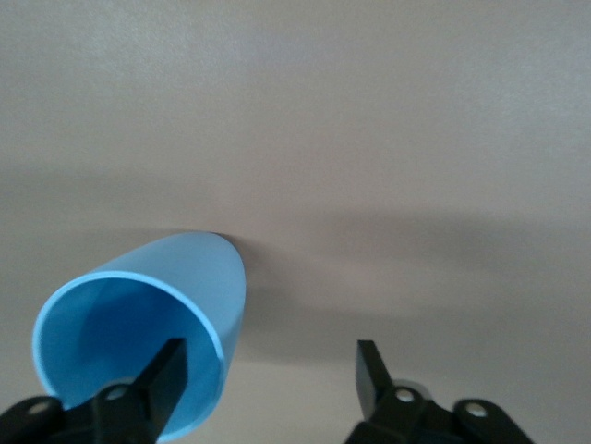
> In this picture, how far from the camera is the cup at x=148, y=333 in m? Roughly is fine.
0.20
> How far back is pixel x=298, y=74 relative to pixel x=156, y=381, as seen by the camera in m? Roughly is fine.
0.09
> Say the depth of pixel x=558, y=21. Give it in m. Roughly is fine.
0.20
> How far from pixel x=156, y=381 is the cup at x=148, y=333 in m? Roughly is fine.
0.09
